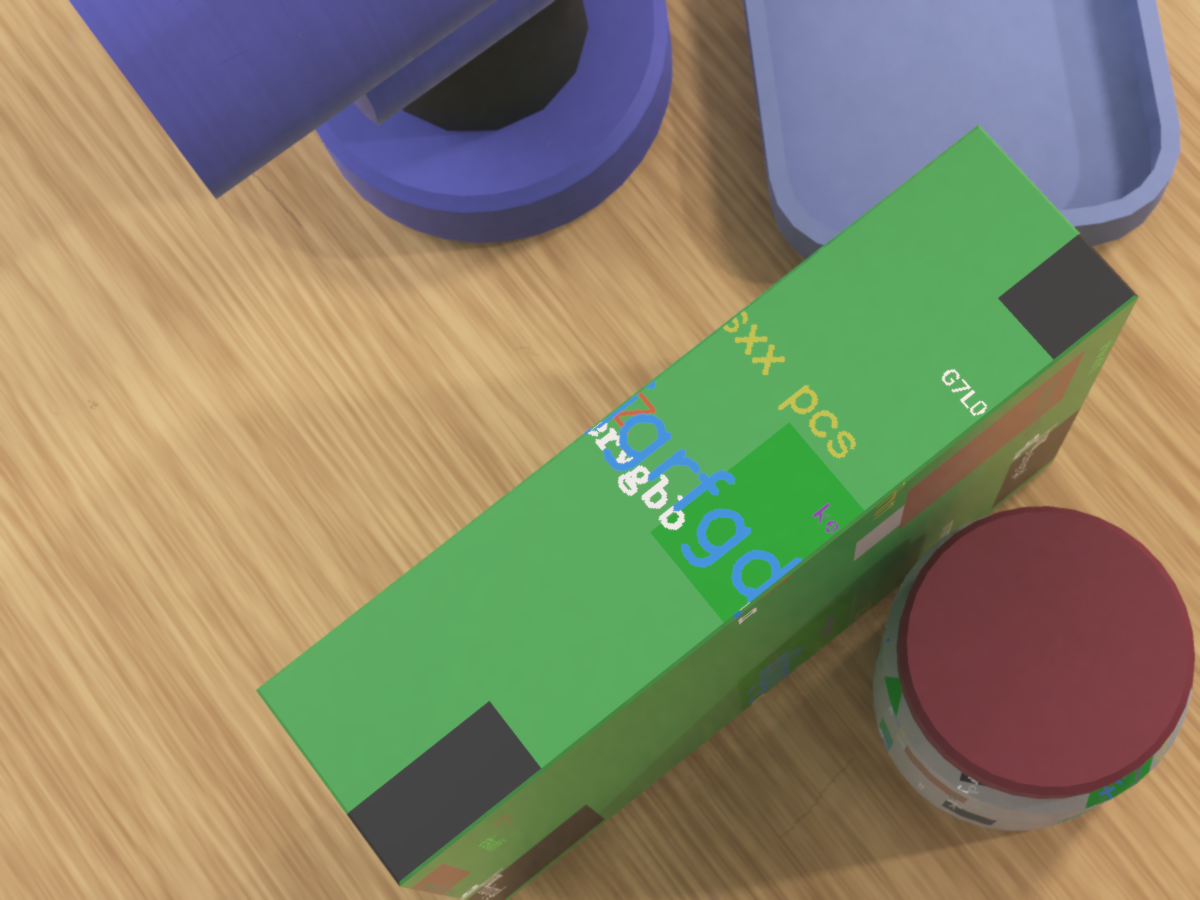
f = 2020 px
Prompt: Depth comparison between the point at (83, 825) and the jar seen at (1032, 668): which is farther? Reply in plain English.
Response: That's the point at (83, 825).

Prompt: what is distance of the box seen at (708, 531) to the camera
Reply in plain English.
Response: I'd say 18.1 inches.

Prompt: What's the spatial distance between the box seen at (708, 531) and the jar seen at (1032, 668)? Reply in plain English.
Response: It's about 4.2 inches.

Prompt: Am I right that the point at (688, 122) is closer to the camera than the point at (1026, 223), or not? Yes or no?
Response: no

